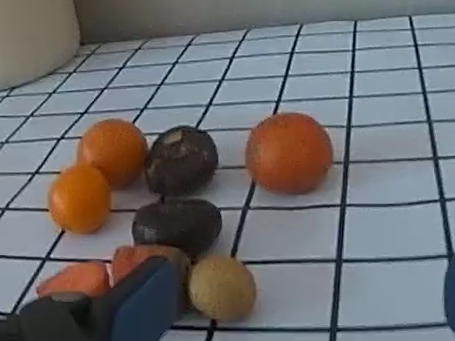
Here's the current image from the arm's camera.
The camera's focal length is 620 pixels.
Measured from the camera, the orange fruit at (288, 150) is 0.30 meters away.
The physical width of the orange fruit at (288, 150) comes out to 0.04 meters.
